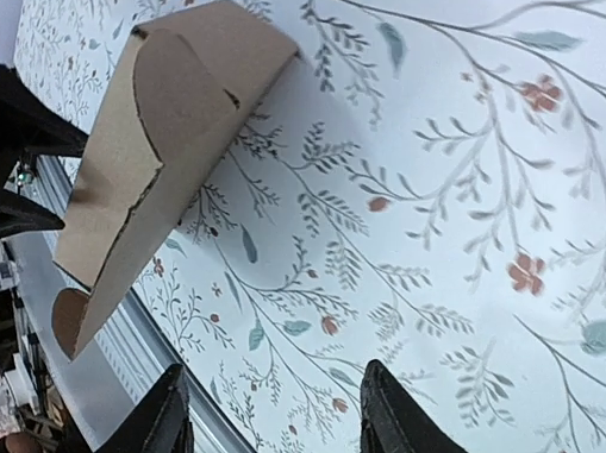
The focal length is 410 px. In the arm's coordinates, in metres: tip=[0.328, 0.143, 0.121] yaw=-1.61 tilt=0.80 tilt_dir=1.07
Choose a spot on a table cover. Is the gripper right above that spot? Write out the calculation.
Table cover: pixel (425, 207)
Where the gripper would land: (436, 263)
Error right in the image ≈ -0.007 m
Error up in the image ≈ 0.026 m
Image right, in the arm's axes = (cos(yaw), sin(yaw)) = (cos(-1.61), sin(-1.61)) = (-0.039, -0.999)
Image up, in the arm's axes = (-sin(yaw), cos(yaw)) = (0.999, -0.039)
Move = error right × image right + error up × image up = -0.007 × (-0.039, -0.999) + 0.026 × (0.999, -0.039) = (0.026, 0.006) m
New position = tip + move = (0.328, 0.143) + (0.026, 0.006) = (0.354, 0.149) m
Length of the move = √(0.026² + 0.006²) = 0.027 m
Lined up (within 0.02 m)? 0.027 ≥ 0.02, so no
